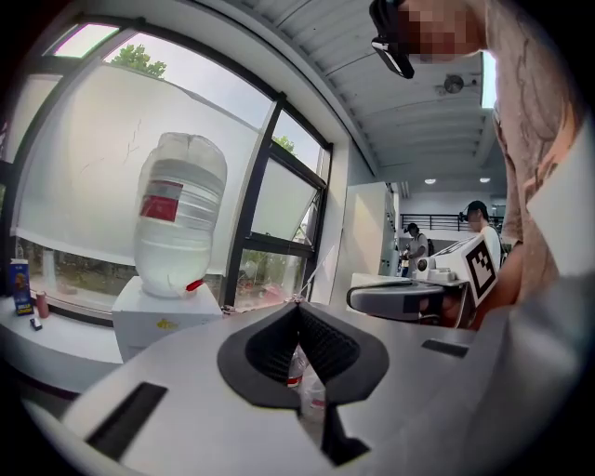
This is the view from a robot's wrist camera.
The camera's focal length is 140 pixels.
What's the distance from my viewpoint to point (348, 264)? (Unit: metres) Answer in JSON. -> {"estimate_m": 1.316}
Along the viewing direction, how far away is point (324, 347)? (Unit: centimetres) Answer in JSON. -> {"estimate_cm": 6.9}
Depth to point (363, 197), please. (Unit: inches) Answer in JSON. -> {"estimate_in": 52.5}
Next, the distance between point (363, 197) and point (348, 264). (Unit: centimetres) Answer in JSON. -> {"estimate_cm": 70.0}
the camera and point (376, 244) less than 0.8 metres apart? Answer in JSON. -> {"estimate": false}
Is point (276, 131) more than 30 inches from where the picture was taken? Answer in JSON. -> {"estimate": true}
